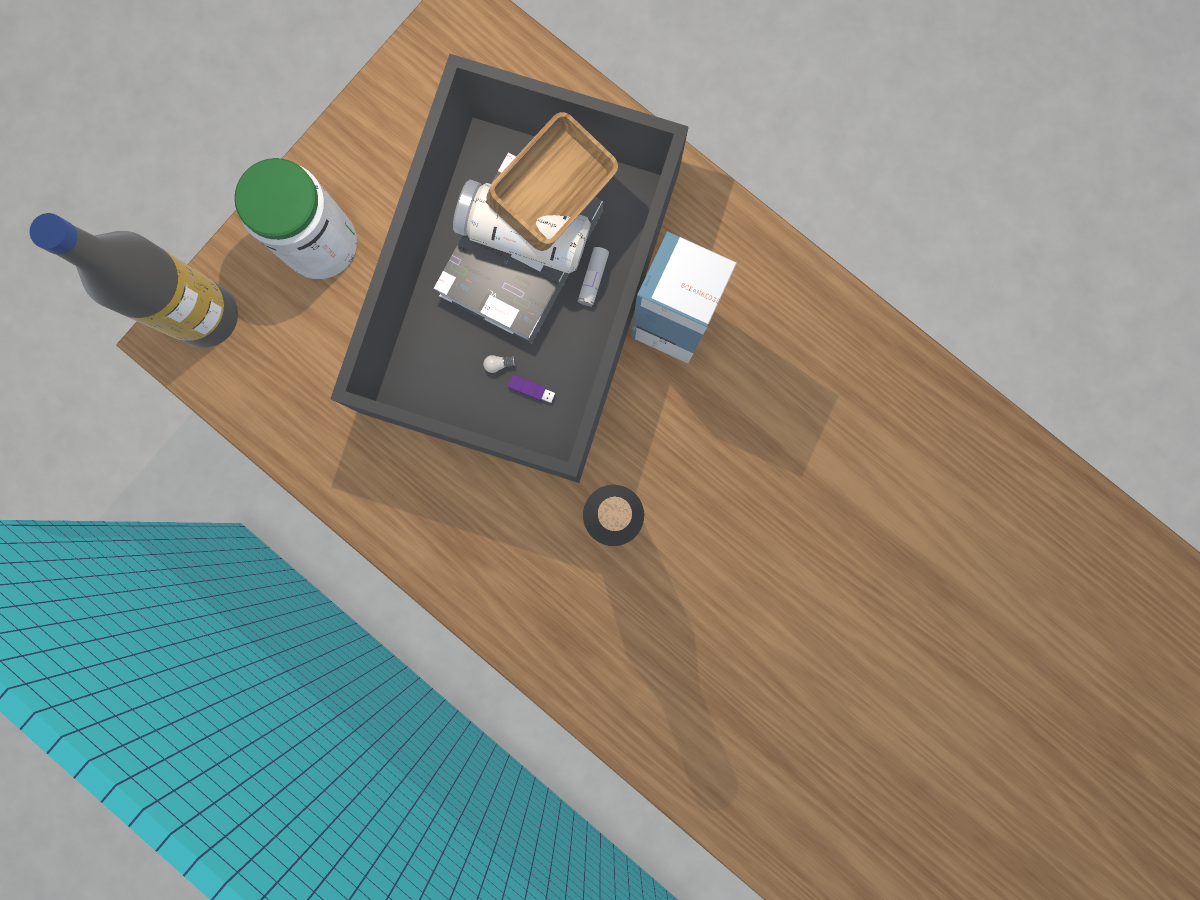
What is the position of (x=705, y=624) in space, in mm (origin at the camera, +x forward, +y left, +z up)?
(1027, -117, -194)

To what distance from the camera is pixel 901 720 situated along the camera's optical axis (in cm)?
101.8

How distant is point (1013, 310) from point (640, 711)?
134.1cm

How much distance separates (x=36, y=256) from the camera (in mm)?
1931

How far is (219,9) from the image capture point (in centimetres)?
197.6

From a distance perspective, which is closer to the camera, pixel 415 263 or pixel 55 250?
pixel 55 250

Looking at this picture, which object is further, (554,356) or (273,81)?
(273,81)

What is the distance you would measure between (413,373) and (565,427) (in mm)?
184

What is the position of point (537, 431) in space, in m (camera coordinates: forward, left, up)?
(1.043, 0.071, 0.021)

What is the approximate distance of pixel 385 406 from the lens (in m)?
0.93

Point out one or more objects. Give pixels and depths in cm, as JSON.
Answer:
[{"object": "USB stick", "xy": [530, 389], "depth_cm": 103.8}, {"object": "tray", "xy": [551, 179], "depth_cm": 96.9}]

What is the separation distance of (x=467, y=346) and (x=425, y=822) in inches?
26.37

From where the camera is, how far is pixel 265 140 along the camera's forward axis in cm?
195.1

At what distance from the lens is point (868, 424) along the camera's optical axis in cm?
104.6

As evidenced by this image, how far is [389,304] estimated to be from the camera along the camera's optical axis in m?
0.98

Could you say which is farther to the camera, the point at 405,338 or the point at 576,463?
the point at 405,338

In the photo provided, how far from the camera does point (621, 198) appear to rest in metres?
1.07

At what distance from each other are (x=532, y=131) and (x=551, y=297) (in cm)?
20.1
